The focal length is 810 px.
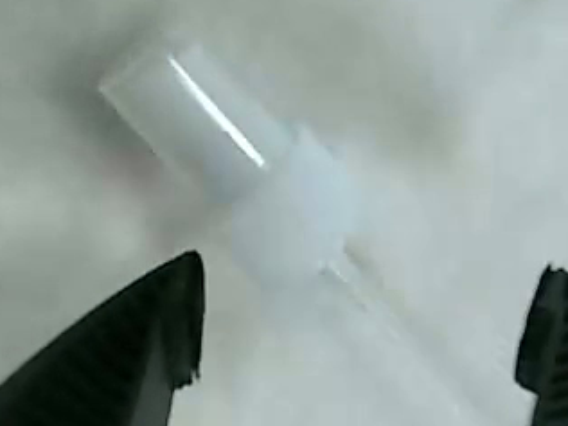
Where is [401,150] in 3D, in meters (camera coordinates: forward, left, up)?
(0.165, -0.024, 0.013)

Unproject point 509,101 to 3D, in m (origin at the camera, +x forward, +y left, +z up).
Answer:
(0.165, -0.046, 0.023)

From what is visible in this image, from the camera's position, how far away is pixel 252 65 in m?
0.155

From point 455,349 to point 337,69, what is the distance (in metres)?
0.069

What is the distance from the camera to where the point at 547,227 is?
17.5 cm

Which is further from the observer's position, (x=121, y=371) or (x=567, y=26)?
(x=567, y=26)

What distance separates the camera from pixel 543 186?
0.172 m

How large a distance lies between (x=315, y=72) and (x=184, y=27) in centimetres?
2.7

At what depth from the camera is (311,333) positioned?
0.575 ft

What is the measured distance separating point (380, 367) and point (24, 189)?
0.085 m

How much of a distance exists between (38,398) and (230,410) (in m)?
0.082

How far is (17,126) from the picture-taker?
0.152 meters

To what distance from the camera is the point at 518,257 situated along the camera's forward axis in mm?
176

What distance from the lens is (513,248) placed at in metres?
0.175

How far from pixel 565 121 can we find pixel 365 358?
0.066m

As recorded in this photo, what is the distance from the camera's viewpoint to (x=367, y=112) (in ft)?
0.528

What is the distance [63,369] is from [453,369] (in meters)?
0.103

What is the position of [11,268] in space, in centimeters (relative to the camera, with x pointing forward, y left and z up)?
(16.0, 5.4, -1.1)

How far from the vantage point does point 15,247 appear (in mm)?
159

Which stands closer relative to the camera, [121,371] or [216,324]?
[121,371]
